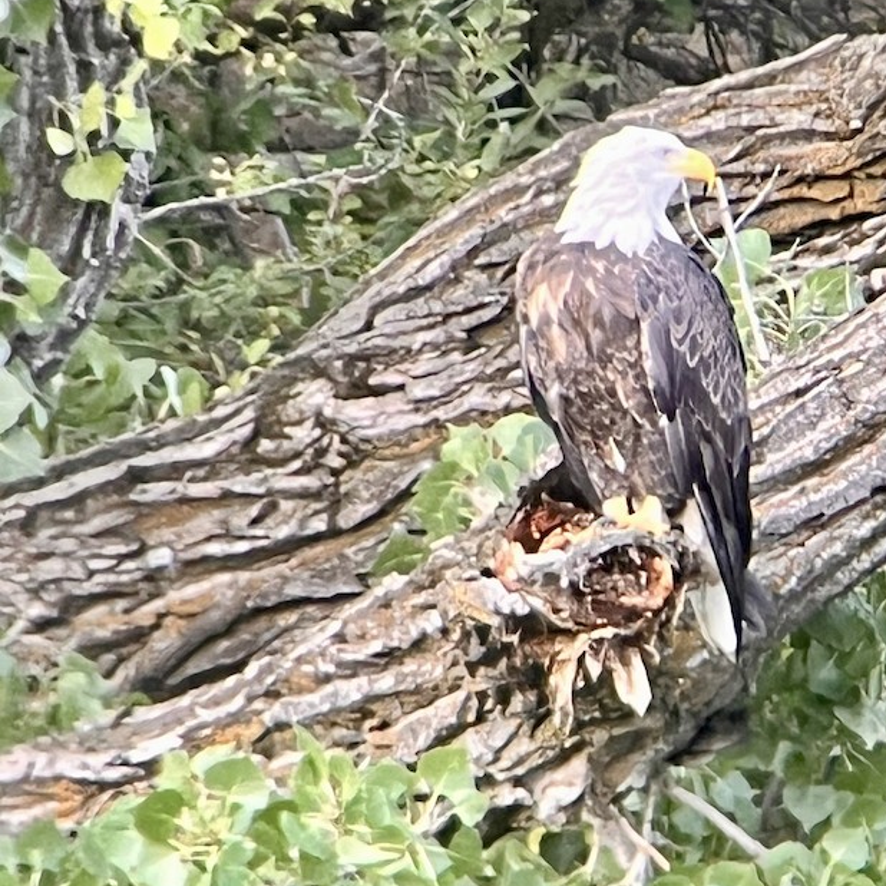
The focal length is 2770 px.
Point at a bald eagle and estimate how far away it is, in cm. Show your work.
Location: (645, 364)
Opposite edges: (594, 148), (723, 653)
Size in pixels = √((723 − 594)² + (653 − 148)²) = 521 px
Physical size ≈ 71.7 cm
Distance = focal length × physical size ÷ size in pixels = 2770 × 71.7 ÷ 521 = 381.2 cm
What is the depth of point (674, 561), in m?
3.290
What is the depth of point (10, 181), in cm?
393.9
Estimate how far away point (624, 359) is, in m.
3.795
